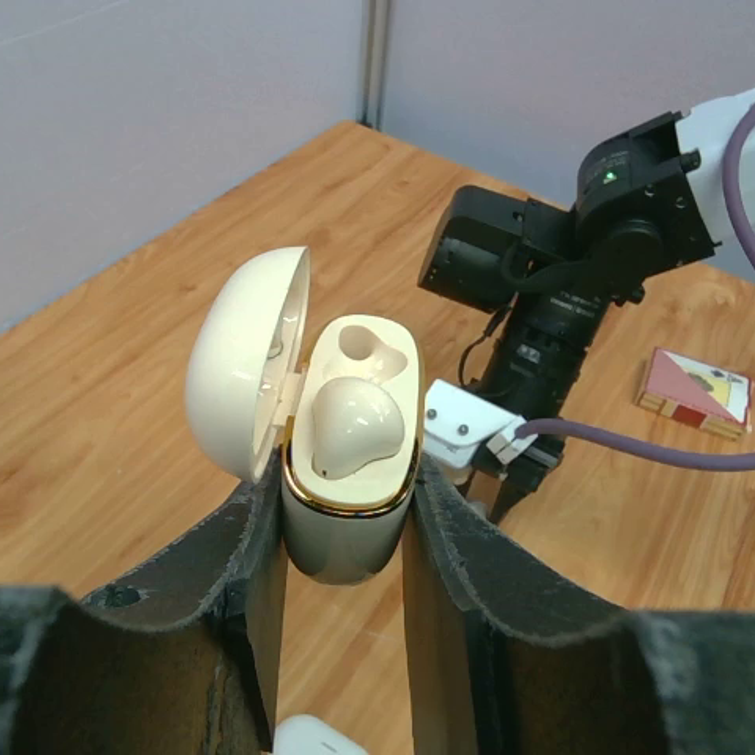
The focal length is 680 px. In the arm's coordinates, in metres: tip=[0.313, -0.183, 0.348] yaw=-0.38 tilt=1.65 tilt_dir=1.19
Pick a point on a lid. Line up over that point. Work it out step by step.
Lid: at (247, 345)
Spot straight below the gripper: (348, 463)
Offset right in the image ≈ -0.016 m
Offset up in the image ≈ -0.016 m (measured parallel to the ground, though from here the point appears above the landing spot)
Image right, in the arm's axes = (cos(yaw), sin(yaw)) = (cos(-0.38), sin(-0.38)) = (0.929, -0.371)
Image up, in the arm's axes = (-sin(yaw), cos(yaw)) = (0.371, 0.929)
Move = offset right × image right + offset up × image up = -0.016 × (0.929, -0.371) + (-0.016) × (0.371, 0.929) = (-0.021, -0.009) m
Target = tip + move = (0.313, -0.183) + (-0.021, -0.009) = (0.292, -0.192) m
Length of the move = √((-0.021)² + (-0.009)²) = 0.023 m
Lined up before the move (within 0.02 m)? 0.023 ≥ 0.02, so no
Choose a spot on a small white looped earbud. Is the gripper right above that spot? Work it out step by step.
Small white looped earbud: at (359, 417)
Spot straight below the gripper: (348, 463)
Offset right in the image ≈ 0.001 m
Offset up in the image ≈ -0.021 m (measured parallel to the ground, though from here the point appears above the landing spot)
Image right, in the arm's axes = (cos(yaw), sin(yaw)) = (cos(-0.38), sin(-0.38)) = (0.929, -0.371)
Image up, in the arm's axes = (-sin(yaw), cos(yaw)) = (0.371, 0.929)
Move = offset right × image right + offset up × image up = 0.001 × (0.929, -0.371) + (-0.021) × (0.371, 0.929) = (-0.007, -0.020) m
Target = tip + move = (0.313, -0.183) + (-0.007, -0.020) = (0.306, -0.203) m
Length of the move = √((-0.007)² + (-0.020)²) = 0.021 m
Lined up (within 0.02 m)? 0.021 ≥ 0.02, so no
